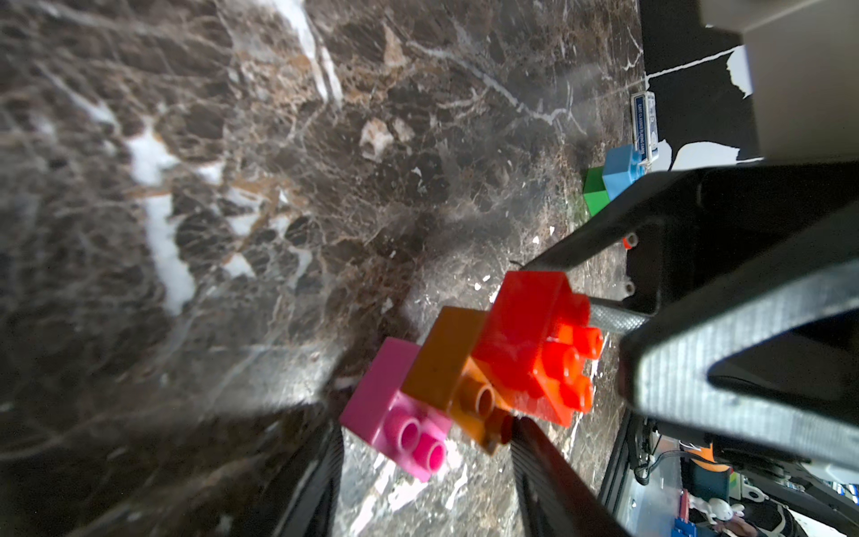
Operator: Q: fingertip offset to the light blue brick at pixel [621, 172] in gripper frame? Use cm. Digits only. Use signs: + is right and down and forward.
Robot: [16.4, -3.7, 18.9]
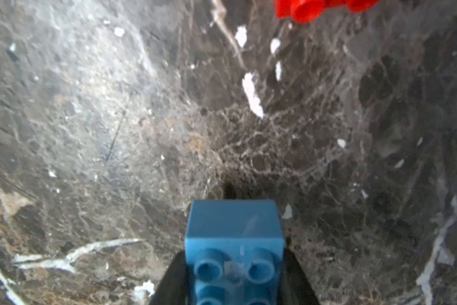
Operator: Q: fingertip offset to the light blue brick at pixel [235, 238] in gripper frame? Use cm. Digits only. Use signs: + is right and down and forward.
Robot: [0.2, -2.0, -0.7]
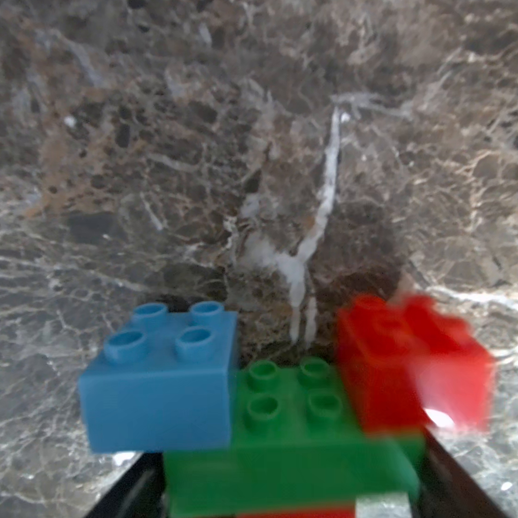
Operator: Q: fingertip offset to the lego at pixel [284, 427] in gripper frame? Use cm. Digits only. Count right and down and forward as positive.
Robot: [-0.1, -1.9, -1.0]
